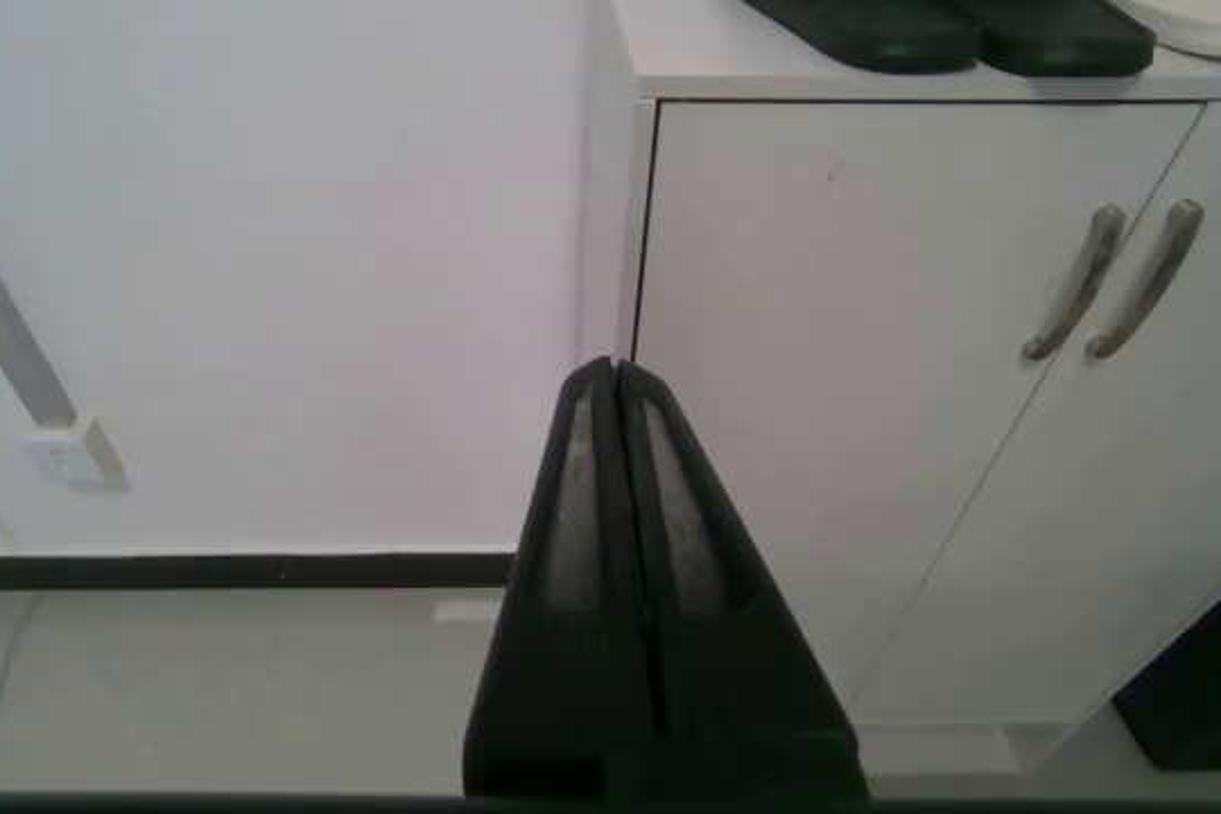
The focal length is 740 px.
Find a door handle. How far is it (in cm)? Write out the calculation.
Position in the image: (1185, 213)
Edges: (1100, 359), (1197, 204)
Apparent size = sqrt((1197 - 1100)^2 + (359 - 204)^2) = 183 px
Real size: about 7.4 cm
Depth = focal length * real size / apparent size = 740 * 7.4 / 183 = 29.9 cm
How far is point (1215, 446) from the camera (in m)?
0.390
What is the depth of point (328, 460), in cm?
68.6
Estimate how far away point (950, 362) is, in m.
0.340
